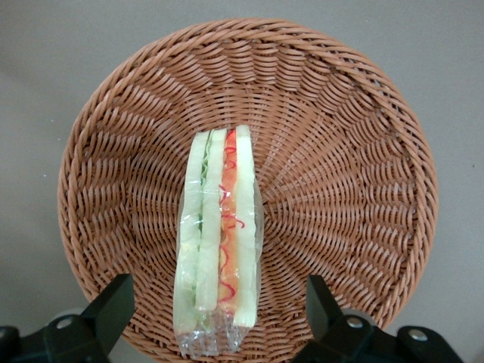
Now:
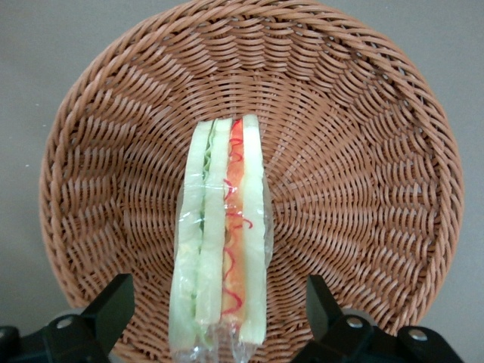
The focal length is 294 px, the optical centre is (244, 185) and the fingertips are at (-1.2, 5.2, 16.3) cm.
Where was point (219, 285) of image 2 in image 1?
[215, 278]
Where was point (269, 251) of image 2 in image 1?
[259, 247]
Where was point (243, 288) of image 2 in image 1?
[236, 280]
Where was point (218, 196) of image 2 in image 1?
[214, 200]
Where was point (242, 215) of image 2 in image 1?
[235, 216]
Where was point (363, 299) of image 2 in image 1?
[352, 290]
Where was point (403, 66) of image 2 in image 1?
[378, 79]
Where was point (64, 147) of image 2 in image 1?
[78, 159]
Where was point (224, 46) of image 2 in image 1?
[217, 64]
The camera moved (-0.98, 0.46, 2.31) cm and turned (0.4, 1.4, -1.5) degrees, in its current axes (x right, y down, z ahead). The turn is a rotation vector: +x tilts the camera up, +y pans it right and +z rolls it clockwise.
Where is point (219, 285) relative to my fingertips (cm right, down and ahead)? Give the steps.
Match in image 1: (215, 278)
Lens distortion: small
Without the rotation = (215, 278) rotated by (-0.4, -1.4, 1.5) degrees = (205, 280)
Shift in x = 205 - 219 = -14 px
Pixels from centre = 205 - 244 = -39 px
Depth = (focal length × move right - pixels from centre × move ahead) / shift = (294 × (-0.98) - (-39) × 2.31) / (-14) = (-288.12 - (-90.09)) / (-14) = -198.03 / (-14) = 14.1 cm
Right of the camera = (x - centre x) × depth / focal length = (219 - 244) × 14.1 / 294 = -1.2 cm
Down from the camera = (y - centre y) × depth / focal length = (285 - 185) × 14.1 / 294 = 4.8 cm
Offset = (right, down, depth) - fingertips = (-1.2, 4.8, 14.1) - (-1.2, 5.2, 16.3) = (0.0, -0.4, -2.2) cm
Between the fingers? yes
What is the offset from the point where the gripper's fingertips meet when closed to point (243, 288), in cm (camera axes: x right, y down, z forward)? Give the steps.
Match in image 1: (236, 280)
Lens distortion: small
Without the rotation = (236, 280) rotated by (-0.4, -1.4, 1.5) degrees = (226, 282)
Shift in x = 226 - 243 = -17 px
Pixels from centre = 226 - 244 = -18 px
Depth = (focal length × move right - pixels from centre × move ahead) / shift = (294 × (-0.98) - (-18) × 2.31) / (-17) = (-288.12 - (-41.58)) / (-17) = -246.54 / (-17) = 14.5 cm
Right of the camera = (x - centre x) × depth / focal length = (243 - 244) × 14.5 / 294 = 0.0 cm
Down from the camera = (y - centre y) × depth / focal length = (288 - 185) × 14.5 / 294 = 5.1 cm
Offset = (right, down, depth) - fingertips = (0.0, 5.1, 14.5) - (-1.2, 5.2, 16.3) = (1.2, -0.1, -1.8) cm
Between the fingers? yes
